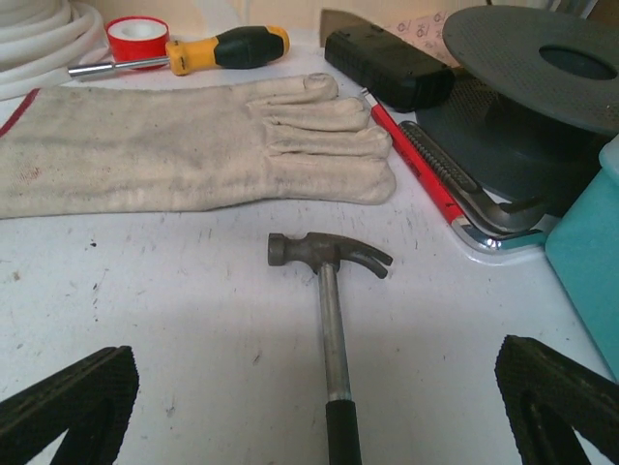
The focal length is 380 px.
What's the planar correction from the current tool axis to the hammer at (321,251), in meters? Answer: 0.005m right, 0.025m down
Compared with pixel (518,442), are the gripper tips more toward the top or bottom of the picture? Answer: Top
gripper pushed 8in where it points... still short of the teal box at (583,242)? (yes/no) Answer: No
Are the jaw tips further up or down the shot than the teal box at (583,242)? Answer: Down
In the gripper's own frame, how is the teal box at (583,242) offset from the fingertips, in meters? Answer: 0.143m right, 0.021m down, 0.104m forward
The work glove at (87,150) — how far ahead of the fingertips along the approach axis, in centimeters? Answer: 14.6cm
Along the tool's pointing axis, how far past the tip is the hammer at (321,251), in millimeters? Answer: 99mm
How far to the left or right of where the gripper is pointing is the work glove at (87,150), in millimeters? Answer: 134mm left
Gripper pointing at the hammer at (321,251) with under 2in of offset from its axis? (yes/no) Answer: Yes
